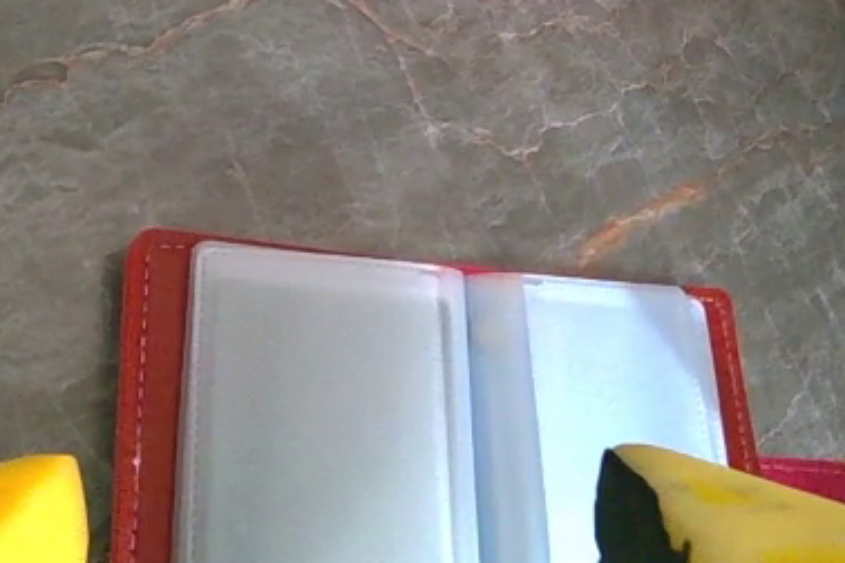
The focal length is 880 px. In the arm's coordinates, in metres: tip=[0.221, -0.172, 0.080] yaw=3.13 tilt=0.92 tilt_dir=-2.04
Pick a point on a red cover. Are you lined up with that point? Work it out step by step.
Red cover: at (159, 258)
Where the gripper would land if lowered straight down: (154, 492)
Error right in the picture ≈ 0.000 m
Error up in the picture ≈ 0.040 m
Picture right, in the arm's axes = (cos(yaw), sin(yaw)) = (cos(3.13), sin(3.13)) = (-1.000, 0.012)
Picture up, in the arm's axes = (-sin(yaw), cos(yaw)) = (-0.012, -1.000)
Move = error right × picture right + error up × picture up = 0.000 × (-1.000, 0.012) + 0.040 × (-0.012, -1.000) = (0.000, -0.040) m
Target = tip + move = (0.221, -0.172) + (0.000, -0.040) = (0.221, -0.212) m
Distance to move = √(0.000² + (-0.040)²) = 0.040 m
Lined up (within 0.02 m)? 0.040 ≥ 0.02, so no
